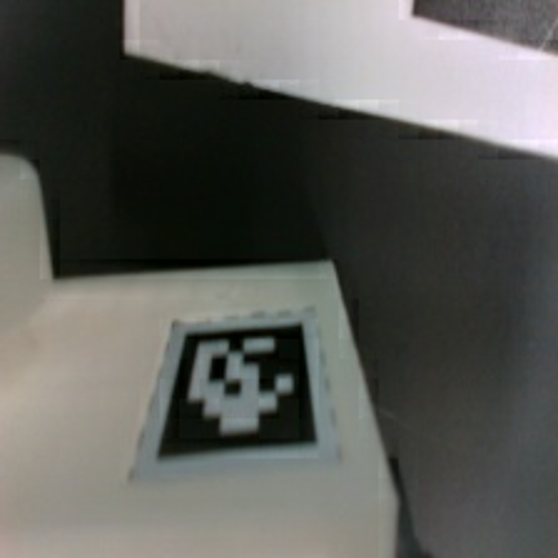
Depth to the spot at (482, 125), please. approx. 8.0 cm
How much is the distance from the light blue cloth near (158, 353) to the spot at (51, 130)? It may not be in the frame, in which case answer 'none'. none
In this picture, how far from the camera is the white slab near (349, 51)? It may not be in the frame, in which case answer 'none'. approx. 7.6 cm
